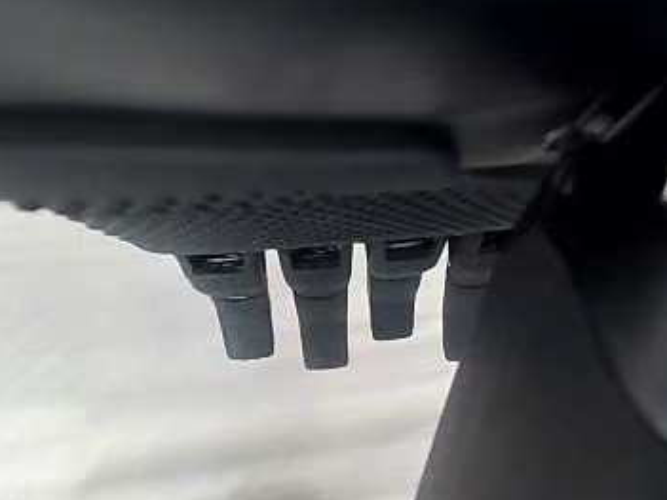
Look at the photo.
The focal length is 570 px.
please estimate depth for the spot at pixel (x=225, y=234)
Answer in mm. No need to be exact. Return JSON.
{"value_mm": 94}
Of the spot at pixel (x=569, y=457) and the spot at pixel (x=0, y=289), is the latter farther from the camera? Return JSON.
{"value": true}
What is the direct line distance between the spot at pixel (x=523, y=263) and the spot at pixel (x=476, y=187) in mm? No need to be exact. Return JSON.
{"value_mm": 15}
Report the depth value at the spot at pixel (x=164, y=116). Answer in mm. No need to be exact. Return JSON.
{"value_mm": 63}
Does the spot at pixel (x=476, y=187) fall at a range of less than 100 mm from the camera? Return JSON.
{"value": true}
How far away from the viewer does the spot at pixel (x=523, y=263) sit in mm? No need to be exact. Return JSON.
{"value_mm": 66}
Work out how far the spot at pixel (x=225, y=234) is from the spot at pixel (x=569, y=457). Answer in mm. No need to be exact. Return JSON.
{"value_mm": 60}
